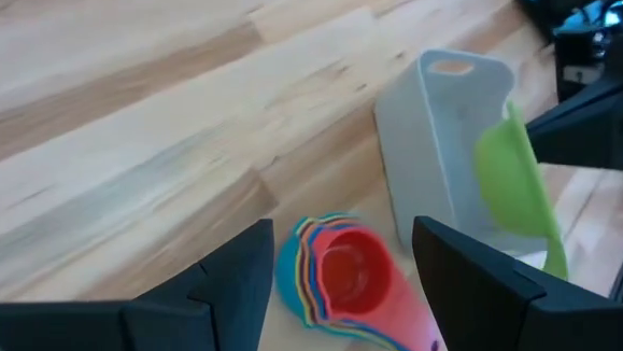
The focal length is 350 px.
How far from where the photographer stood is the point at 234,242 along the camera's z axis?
86 mm

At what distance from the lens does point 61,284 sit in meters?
0.224

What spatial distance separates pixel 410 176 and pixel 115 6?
0.958 feet

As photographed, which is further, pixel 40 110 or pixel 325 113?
pixel 325 113

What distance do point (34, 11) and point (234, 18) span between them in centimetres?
15.5

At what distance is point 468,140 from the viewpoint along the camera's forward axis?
398mm

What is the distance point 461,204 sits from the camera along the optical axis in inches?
15.15

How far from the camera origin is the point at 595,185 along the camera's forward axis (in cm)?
52.0

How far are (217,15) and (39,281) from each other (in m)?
0.257

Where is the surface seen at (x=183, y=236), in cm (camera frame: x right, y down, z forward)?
(-9.7, 4.6, 26.2)

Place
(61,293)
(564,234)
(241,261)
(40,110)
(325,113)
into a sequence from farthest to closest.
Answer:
1. (564,234)
2. (325,113)
3. (40,110)
4. (61,293)
5. (241,261)

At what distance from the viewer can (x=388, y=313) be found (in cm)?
24.7

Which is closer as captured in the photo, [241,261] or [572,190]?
[241,261]

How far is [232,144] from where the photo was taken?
0.976 ft

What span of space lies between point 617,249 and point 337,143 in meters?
0.463

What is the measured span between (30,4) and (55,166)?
0.425ft

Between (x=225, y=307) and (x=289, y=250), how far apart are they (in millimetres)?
196

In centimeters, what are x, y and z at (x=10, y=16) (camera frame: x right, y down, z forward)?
(-22.2, -11.7, 25.2)

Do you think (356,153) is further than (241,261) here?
Yes

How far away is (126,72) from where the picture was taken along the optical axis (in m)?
0.276

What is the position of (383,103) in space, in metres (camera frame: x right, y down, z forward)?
(0.073, -0.072, 0.351)

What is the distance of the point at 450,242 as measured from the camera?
0.085 metres

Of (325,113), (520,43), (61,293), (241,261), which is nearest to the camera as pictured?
(241,261)
